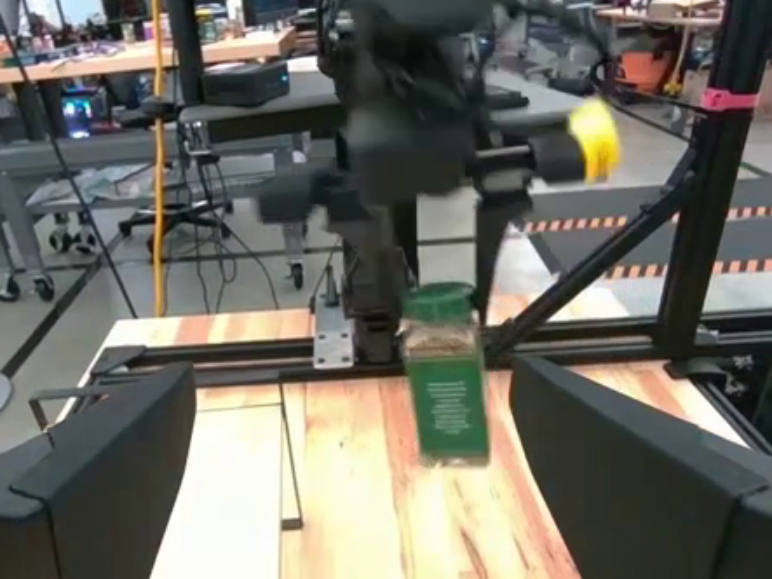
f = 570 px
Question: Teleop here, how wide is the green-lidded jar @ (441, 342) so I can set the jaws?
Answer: approximately 0.044 m

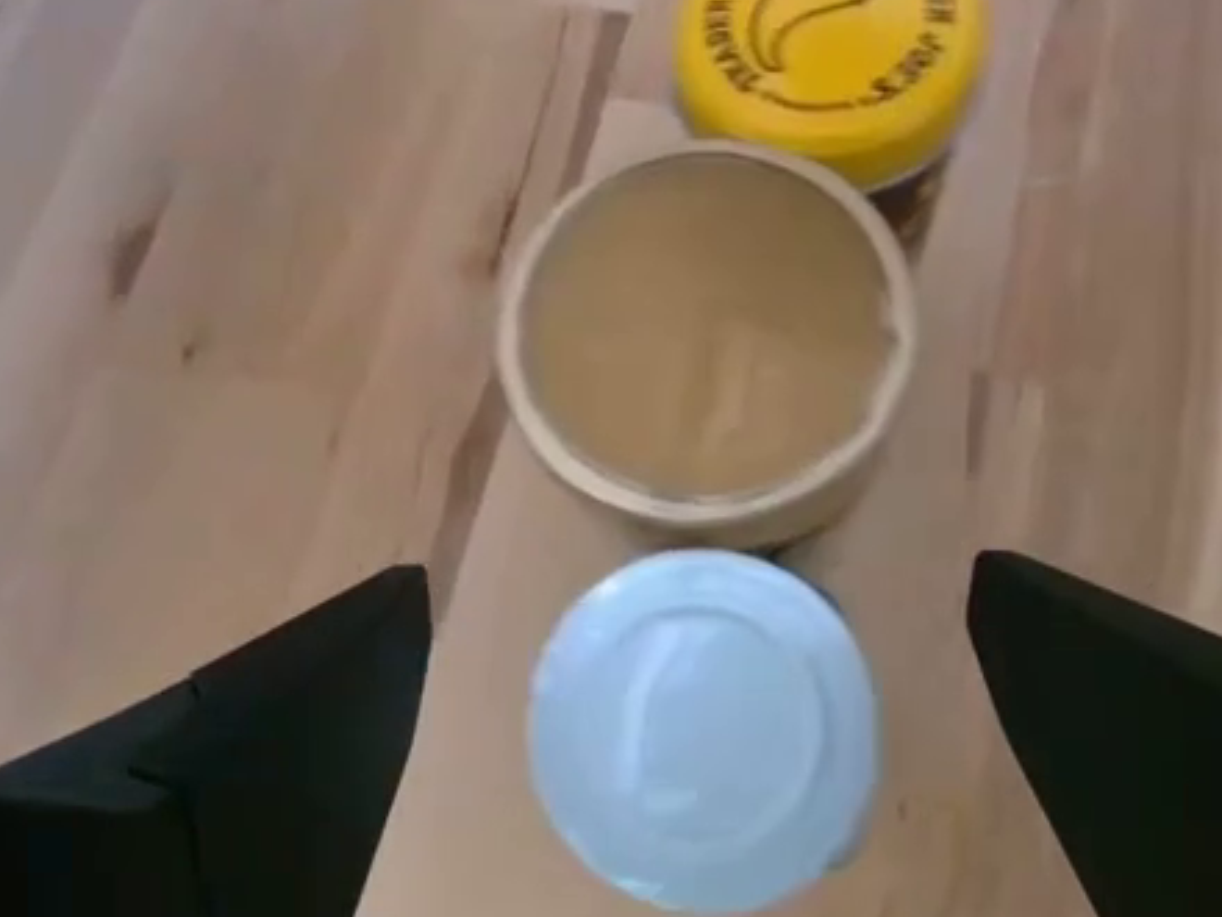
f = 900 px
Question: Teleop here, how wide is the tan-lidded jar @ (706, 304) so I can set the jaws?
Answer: approximately 0.057 m

